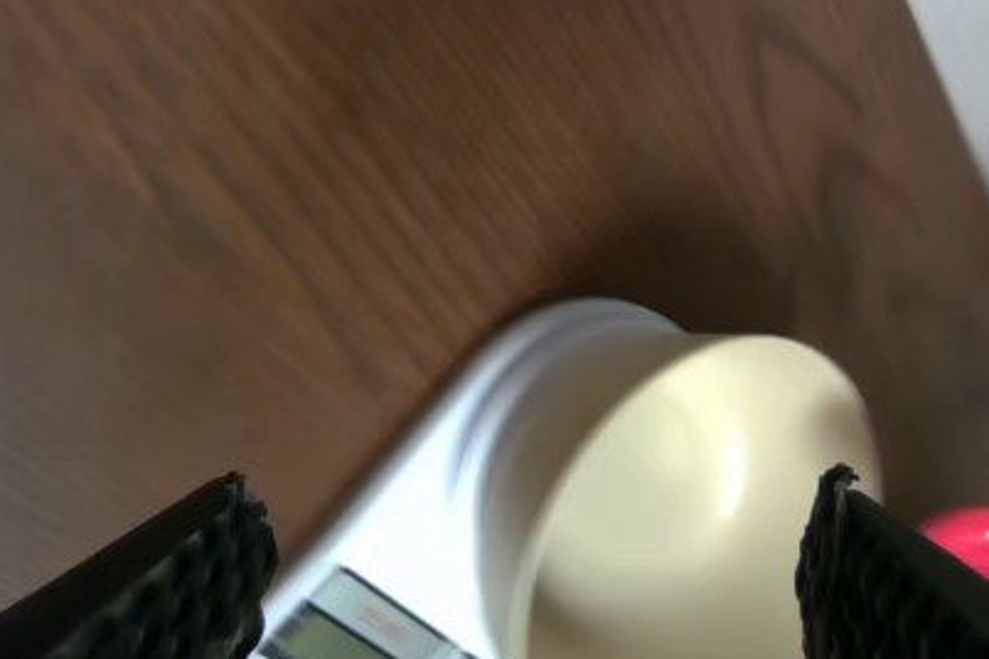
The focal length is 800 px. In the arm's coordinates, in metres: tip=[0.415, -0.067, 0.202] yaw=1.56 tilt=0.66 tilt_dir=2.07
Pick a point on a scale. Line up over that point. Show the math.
Scale: at (375, 618)
Spot straight below the gripper: (183, 270)
Offset right in the image ≈ 0.057 m
Offset up in the image ≈ -0.136 m
Image right, in the arm's axes = (cos(yaw), sin(yaw)) = (cos(1.56), sin(1.56)) = (0.011, 1.000)
Image up, in the arm's axes = (-sin(yaw), cos(yaw)) = (-1.000, 0.011)
Move = offset right × image right + offset up × image up = 0.057 × (0.011, 1.000) + (-0.136) × (-1.000, 0.011) = (0.137, 0.056) m
New position = tip + move = (0.415, -0.067) + (0.137, 0.056) = (0.552, -0.011) m
Distance to move = √(0.137² + 0.056²) = 0.148 m
Lined up already (within 0.02 m)? 0.148 ≥ 0.02, so no
